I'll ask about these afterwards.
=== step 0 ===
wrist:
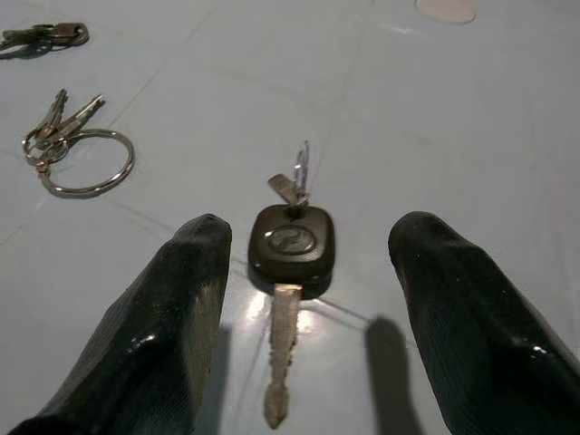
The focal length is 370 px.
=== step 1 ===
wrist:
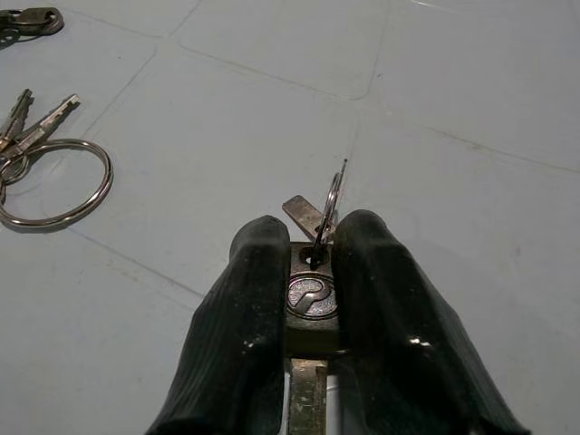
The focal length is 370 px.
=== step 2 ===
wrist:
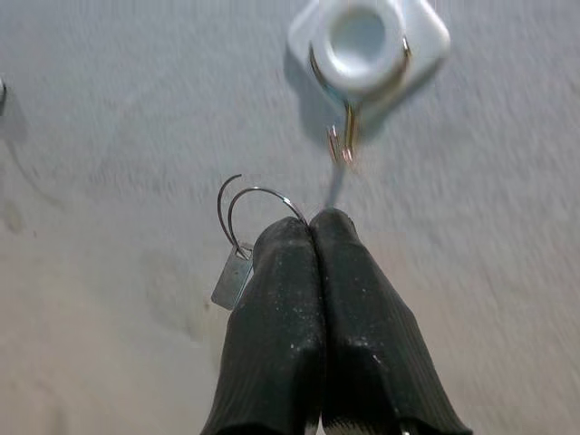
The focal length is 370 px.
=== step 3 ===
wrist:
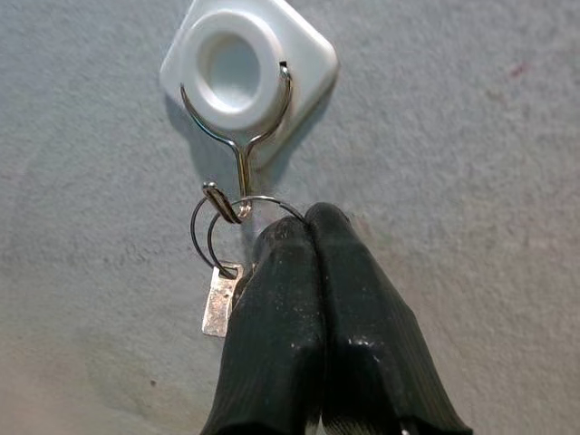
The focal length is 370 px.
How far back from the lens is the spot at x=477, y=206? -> About 9.6 cm
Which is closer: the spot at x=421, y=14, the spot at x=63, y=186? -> The spot at x=421, y=14
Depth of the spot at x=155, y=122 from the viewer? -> About 12.4 cm
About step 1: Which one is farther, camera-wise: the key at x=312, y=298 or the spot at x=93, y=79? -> The spot at x=93, y=79
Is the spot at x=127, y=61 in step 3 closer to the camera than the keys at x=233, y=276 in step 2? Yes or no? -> Yes
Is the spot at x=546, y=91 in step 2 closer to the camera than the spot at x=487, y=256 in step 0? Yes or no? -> No
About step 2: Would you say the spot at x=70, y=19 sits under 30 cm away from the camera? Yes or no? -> Yes
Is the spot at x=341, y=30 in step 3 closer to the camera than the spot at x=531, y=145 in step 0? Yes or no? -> Yes
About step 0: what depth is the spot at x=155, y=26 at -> About 25.3 cm
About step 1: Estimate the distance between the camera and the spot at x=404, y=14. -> About 21.3 cm
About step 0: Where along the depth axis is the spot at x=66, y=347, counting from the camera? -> About 12.3 cm
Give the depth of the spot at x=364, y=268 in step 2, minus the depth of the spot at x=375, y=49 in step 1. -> -12.2 cm
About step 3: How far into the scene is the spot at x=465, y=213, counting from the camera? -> About 9.8 cm
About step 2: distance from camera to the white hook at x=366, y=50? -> About 11.7 cm
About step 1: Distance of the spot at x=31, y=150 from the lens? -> About 14.3 cm
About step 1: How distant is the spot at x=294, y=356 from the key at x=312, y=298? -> About 1.5 cm
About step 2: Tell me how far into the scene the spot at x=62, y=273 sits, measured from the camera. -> About 24.7 cm
